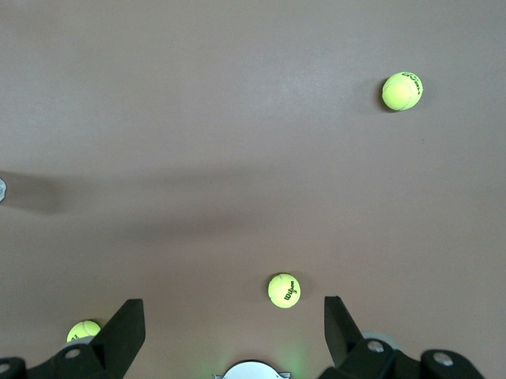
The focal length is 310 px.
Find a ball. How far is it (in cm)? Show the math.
Pixel: (403, 88)
Opposite edges: (402, 72), (402, 110)
Size in pixels = 110 − 72 = 38 px
Physical size ≈ 6.5 cm
Distance from the camera = focal length × physical size / size in pixels = 310 × 6.5 / 38 = 53.0 cm
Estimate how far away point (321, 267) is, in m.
0.665
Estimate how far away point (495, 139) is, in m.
0.595
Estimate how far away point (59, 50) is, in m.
0.579
